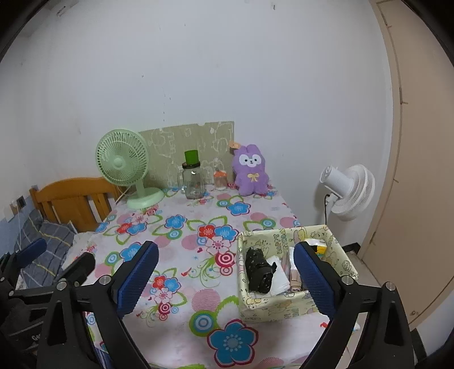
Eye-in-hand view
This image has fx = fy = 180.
> Which vertical edge of the picture, left or right, is furthest from the white floor fan?
left
> Which side edge of the image does the purple plush bunny manage to be nearer to than the white floor fan, left or right?
left
